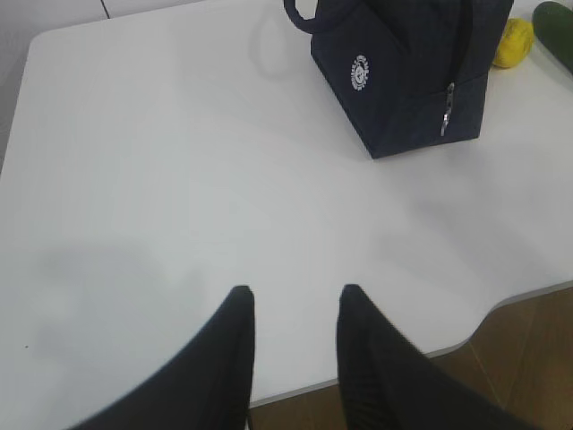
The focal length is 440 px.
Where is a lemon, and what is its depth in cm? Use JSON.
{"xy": [512, 43], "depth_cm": 51.0}
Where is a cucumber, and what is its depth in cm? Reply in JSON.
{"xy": [555, 27], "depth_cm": 52.9}
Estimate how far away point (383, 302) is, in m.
0.37
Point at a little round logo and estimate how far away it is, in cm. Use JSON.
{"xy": [360, 73], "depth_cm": 45.0}
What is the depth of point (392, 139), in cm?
44.5
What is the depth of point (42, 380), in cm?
35.3
